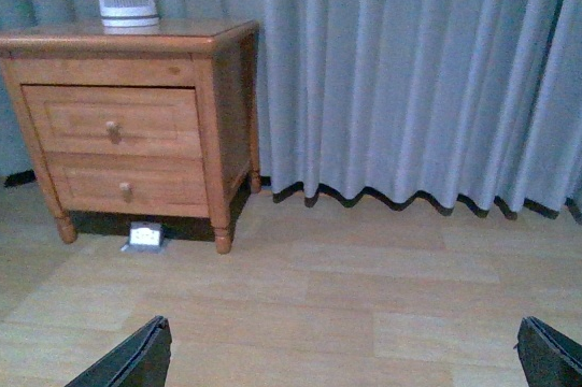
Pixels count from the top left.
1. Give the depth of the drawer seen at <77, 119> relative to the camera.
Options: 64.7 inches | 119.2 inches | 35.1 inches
35.1 inches
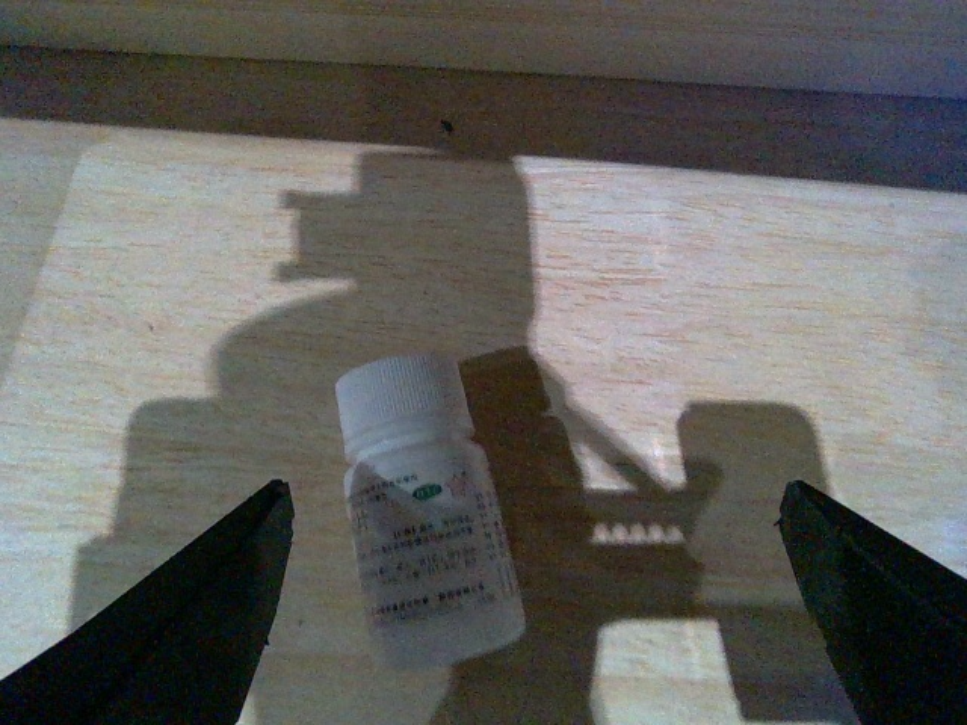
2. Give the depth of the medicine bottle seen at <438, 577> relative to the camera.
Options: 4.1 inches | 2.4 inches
4.1 inches
